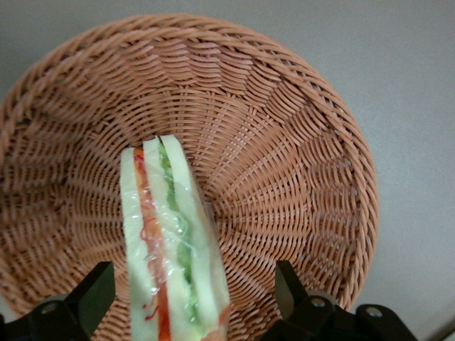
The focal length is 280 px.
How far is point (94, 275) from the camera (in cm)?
12.9
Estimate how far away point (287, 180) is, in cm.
23.5
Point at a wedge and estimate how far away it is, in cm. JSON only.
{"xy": [188, 298], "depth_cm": 16.6}
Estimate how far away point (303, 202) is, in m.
0.24
